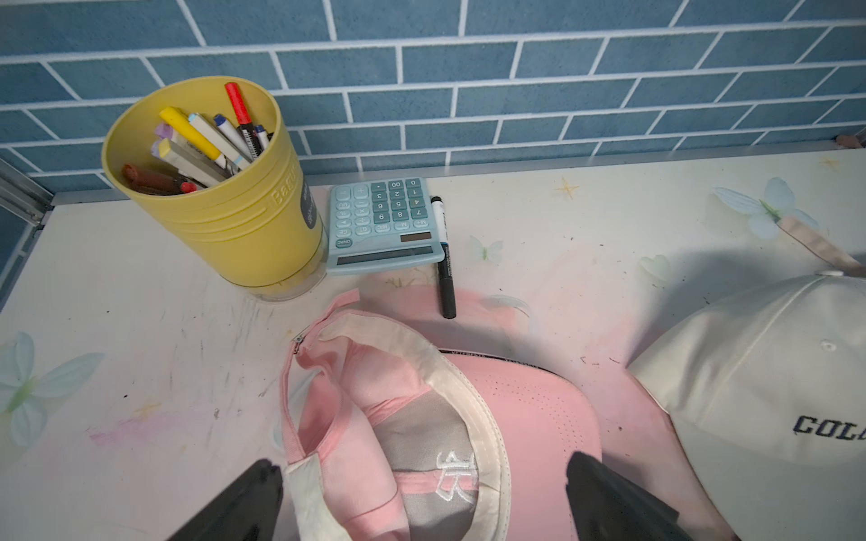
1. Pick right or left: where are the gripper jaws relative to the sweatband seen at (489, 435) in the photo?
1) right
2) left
2
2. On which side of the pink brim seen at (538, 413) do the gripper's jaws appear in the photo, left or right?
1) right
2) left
2
